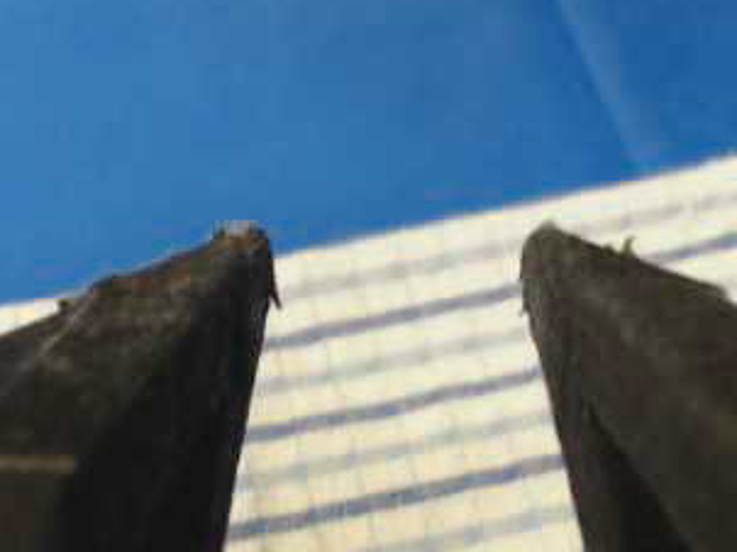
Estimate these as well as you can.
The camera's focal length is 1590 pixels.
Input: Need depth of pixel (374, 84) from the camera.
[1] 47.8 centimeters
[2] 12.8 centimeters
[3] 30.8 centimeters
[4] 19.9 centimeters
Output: [1] 47.8 centimeters
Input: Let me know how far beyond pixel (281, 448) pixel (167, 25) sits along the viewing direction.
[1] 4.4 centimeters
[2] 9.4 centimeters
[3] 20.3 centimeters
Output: [2] 9.4 centimeters
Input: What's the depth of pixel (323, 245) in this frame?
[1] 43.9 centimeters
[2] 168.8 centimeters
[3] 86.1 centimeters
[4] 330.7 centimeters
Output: [1] 43.9 centimeters
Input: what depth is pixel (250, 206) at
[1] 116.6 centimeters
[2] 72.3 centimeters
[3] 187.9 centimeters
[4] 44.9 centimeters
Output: [4] 44.9 centimeters
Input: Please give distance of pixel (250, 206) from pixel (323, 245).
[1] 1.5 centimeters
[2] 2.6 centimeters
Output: [2] 2.6 centimeters
